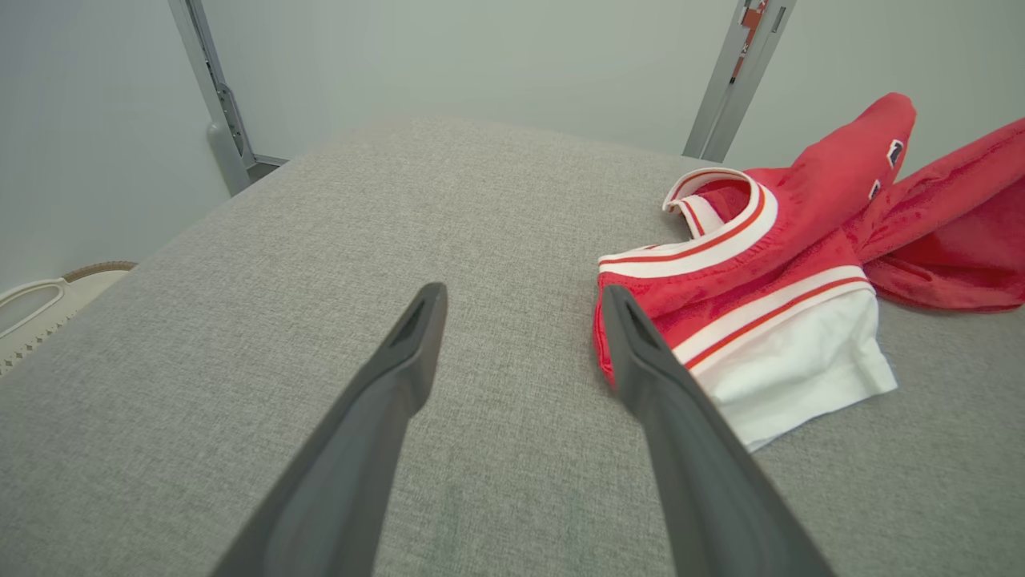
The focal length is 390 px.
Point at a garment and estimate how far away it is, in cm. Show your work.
Position in the image: (753, 293)
Edges: (791, 166), (888, 390)
Span in the image = √((888 − 791)² + (390 − 166)²) = 244 px
Actual span ≈ 13.9 cm
Distance = focal length × actual span ÷ span in the image = 390 × 13.9 ÷ 244 = 22.2 cm
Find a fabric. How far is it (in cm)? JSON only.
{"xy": [165, 403], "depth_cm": 17.4}
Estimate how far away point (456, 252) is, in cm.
25.5
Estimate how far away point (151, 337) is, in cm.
20.0
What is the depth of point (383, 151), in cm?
37.3
